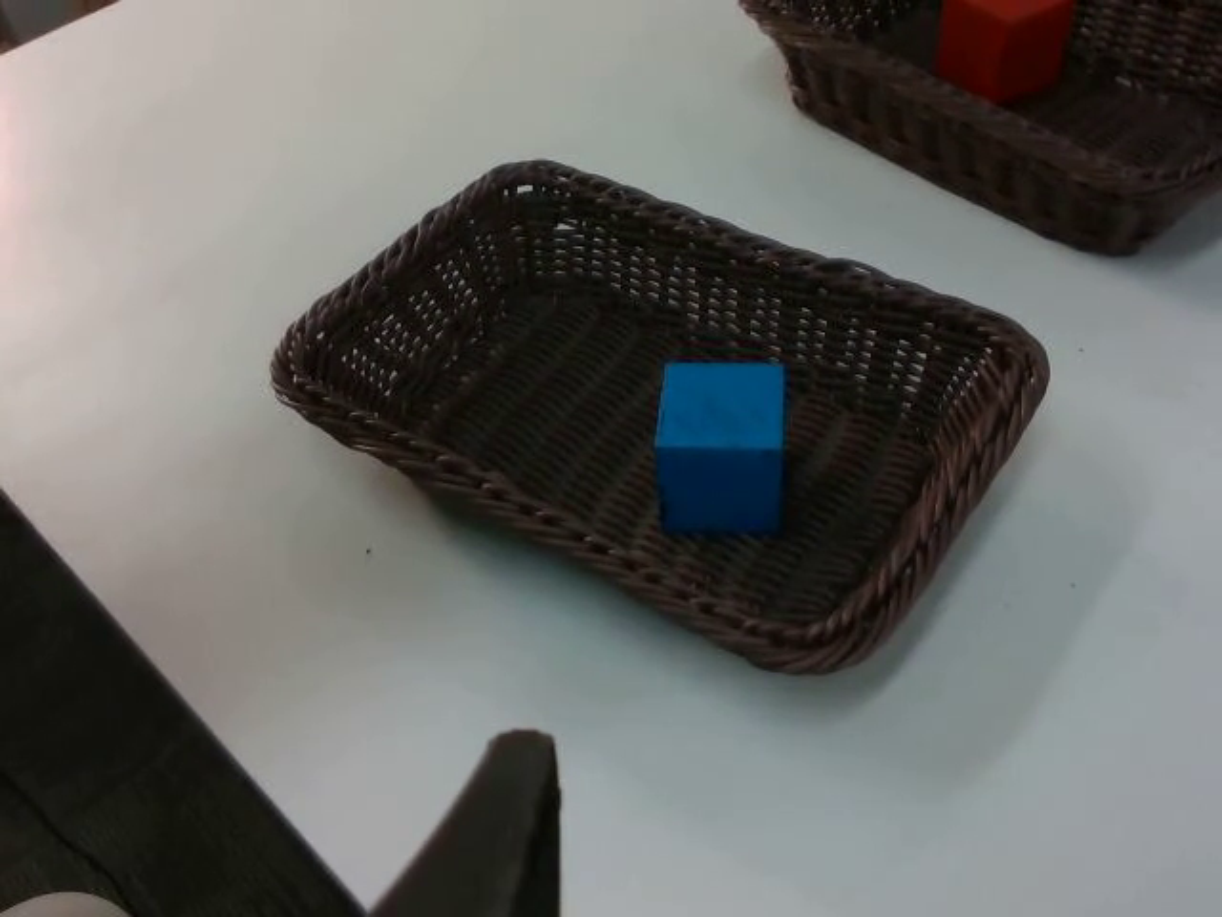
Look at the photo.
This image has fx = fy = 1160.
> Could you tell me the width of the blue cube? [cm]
4.8 centimetres.
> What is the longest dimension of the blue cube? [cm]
6.9 centimetres.
